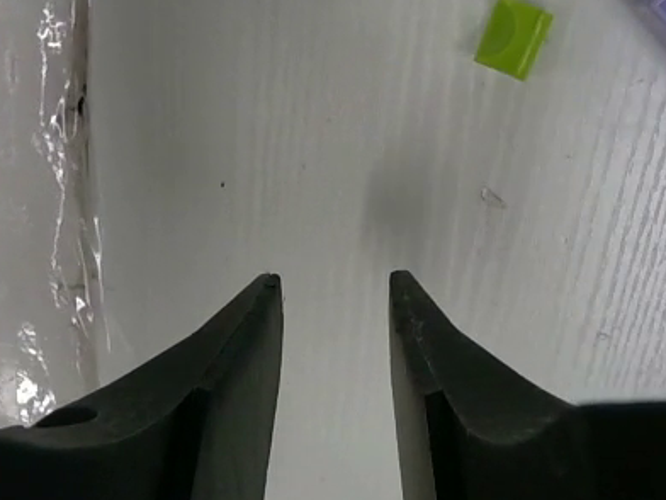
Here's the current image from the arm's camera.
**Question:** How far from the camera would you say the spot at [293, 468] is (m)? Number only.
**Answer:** 0.218

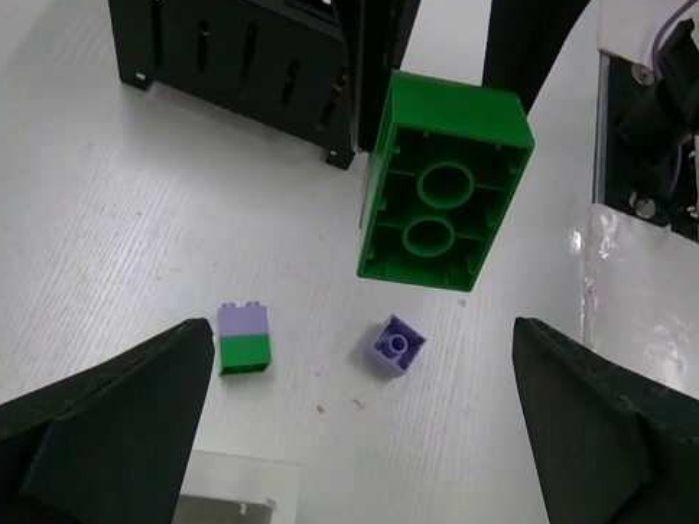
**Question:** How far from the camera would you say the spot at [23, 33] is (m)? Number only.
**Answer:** 0.438

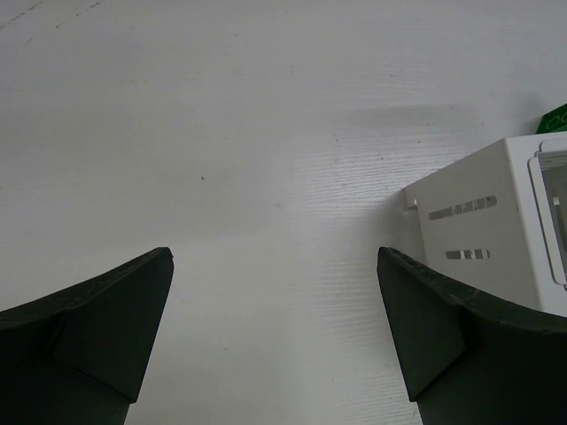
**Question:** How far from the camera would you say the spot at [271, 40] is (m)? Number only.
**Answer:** 0.321

